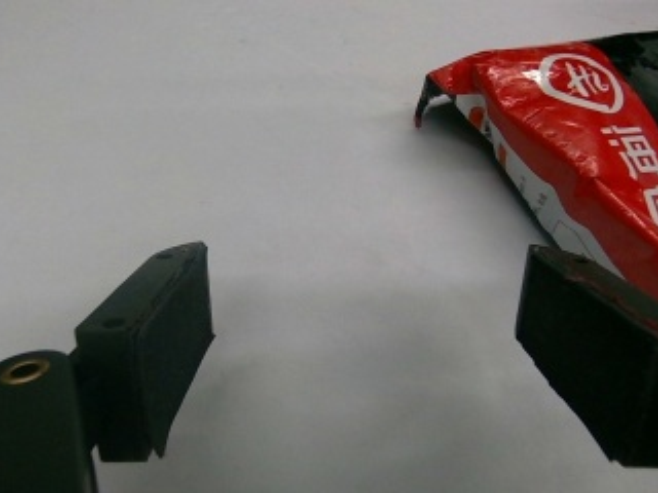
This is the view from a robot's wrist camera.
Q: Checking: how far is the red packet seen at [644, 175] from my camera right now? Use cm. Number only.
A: 12.4
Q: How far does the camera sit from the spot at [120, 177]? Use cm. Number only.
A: 15.0
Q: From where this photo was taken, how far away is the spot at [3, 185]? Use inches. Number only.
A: 5.7
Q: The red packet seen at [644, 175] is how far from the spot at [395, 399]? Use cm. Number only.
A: 9.2
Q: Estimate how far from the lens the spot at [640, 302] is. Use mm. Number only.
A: 69
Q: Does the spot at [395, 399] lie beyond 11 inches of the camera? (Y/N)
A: N
